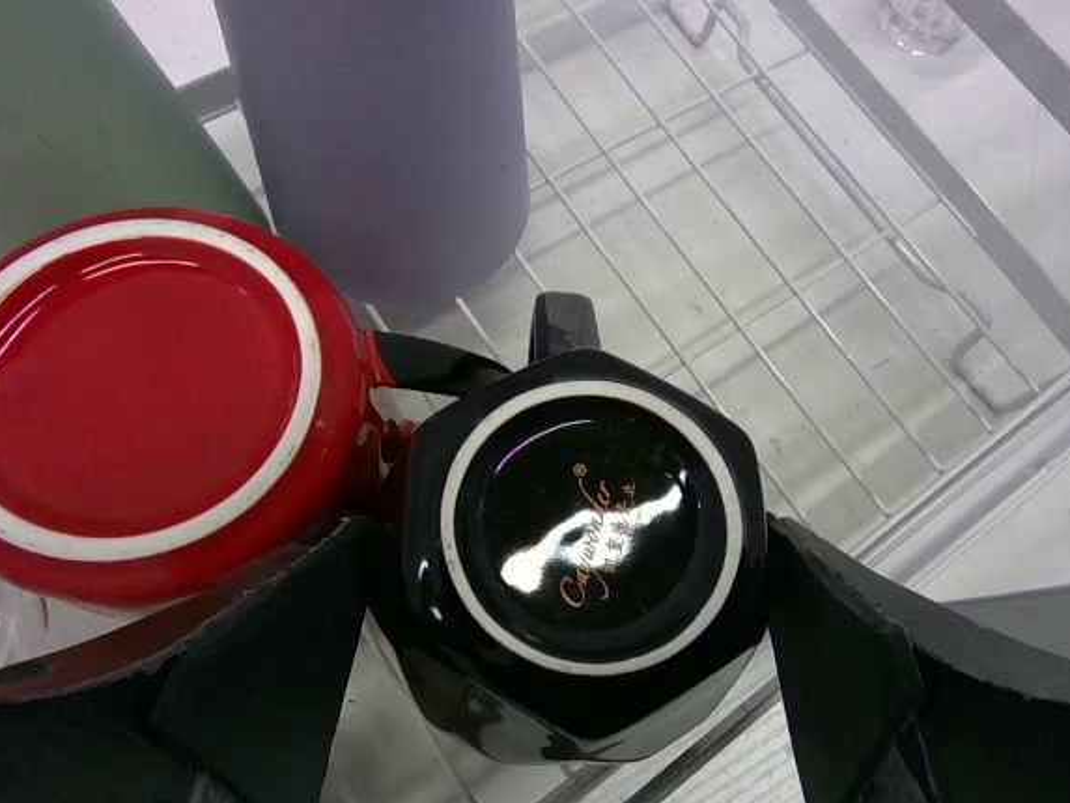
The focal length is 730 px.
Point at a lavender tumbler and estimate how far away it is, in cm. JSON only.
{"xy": [380, 103], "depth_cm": 16.5}
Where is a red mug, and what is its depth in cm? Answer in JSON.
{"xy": [189, 428], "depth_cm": 13.2}
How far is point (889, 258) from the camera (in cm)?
32.4
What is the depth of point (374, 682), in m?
0.24
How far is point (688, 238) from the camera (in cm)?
31.3
